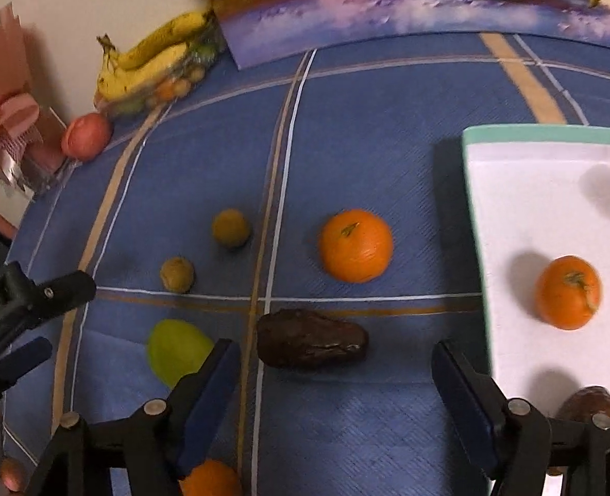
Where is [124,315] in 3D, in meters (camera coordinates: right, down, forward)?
(-0.147, 0.052, 0.224)

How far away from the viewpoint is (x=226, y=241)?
0.202m

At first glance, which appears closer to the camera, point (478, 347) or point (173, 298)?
point (478, 347)

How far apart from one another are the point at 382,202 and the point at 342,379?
4.21 inches

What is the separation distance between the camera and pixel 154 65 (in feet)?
1.087

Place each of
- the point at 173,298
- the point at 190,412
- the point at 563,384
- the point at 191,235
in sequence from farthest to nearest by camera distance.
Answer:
the point at 191,235
the point at 173,298
the point at 563,384
the point at 190,412

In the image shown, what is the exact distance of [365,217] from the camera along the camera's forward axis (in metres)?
0.157

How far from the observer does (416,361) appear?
14.2cm

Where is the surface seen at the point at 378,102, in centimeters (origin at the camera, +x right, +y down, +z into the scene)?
(5.7, -11.8, 23.3)

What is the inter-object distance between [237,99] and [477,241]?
279 millimetres

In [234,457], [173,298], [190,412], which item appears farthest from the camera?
[173,298]

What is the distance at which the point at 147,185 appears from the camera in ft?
0.957

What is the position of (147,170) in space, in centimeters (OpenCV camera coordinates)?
(-17.1, -8.3, 30.5)

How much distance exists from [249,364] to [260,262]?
0.064 metres

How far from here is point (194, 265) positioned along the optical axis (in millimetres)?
219

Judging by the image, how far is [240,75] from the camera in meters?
0.342

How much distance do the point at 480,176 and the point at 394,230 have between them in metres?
0.067

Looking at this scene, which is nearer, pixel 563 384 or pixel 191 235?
pixel 563 384

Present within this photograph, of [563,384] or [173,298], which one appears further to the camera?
[173,298]

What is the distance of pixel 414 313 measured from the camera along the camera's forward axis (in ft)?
0.503

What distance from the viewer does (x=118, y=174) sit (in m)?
0.332

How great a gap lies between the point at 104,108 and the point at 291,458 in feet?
1.625

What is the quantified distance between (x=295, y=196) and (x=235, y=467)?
0.575ft
